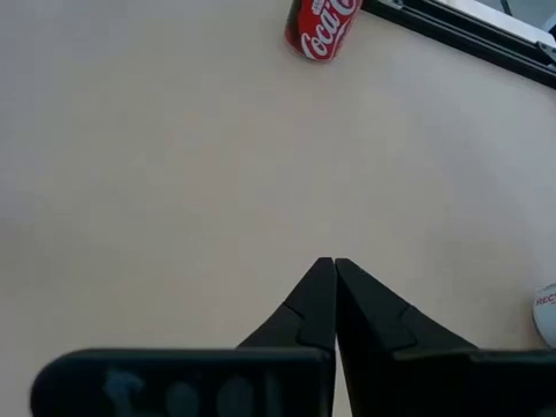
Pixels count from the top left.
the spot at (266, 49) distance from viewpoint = 39.6cm
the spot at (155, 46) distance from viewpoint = 35.2cm
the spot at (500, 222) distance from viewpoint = 36.4cm
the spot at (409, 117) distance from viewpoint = 40.6cm
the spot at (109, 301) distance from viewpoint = 23.2cm
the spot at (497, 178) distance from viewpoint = 39.6cm
